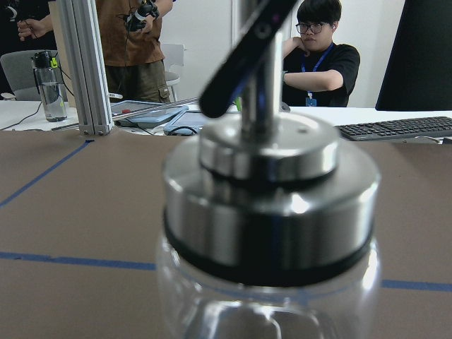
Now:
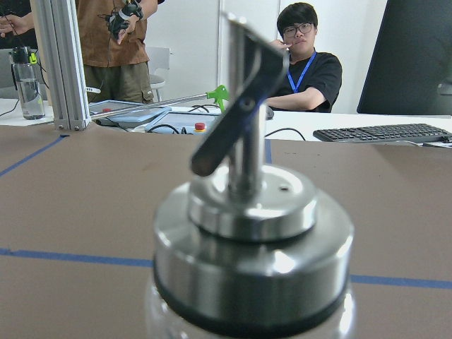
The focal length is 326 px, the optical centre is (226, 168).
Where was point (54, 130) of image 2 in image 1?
[79, 135]
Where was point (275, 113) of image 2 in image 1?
[291, 109]
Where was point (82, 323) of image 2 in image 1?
[123, 327]
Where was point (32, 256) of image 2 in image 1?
[71, 262]
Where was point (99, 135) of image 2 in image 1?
[122, 140]
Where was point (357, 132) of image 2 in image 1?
[375, 127]
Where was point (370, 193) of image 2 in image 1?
[390, 194]
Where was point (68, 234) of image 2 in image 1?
[102, 241]
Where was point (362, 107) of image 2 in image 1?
[381, 105]
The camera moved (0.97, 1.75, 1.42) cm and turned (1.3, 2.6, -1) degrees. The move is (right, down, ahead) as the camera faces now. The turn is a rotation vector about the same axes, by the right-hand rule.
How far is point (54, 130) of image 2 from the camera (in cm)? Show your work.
Same point in image 1: (79, 135)
Lens distortion: small
Corrected for the turn = (79, 135) rotated by (-1.3, -2.6, 1) degrees = (62, 139)
Parallax in y = 139 - 130 = 9 px, too small to triangulate
Depth by eye ≈ 67.2 cm
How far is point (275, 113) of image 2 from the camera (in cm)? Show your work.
Same point in image 1: (291, 109)
Lens distortion: small
Corrected for the turn = (291, 109) rotated by (-1.3, -2.6, 1) degrees = (276, 118)
Parallax in y = 118 - 113 = 5 px, too small to triangulate
Depth by eye ≈ 128.7 cm
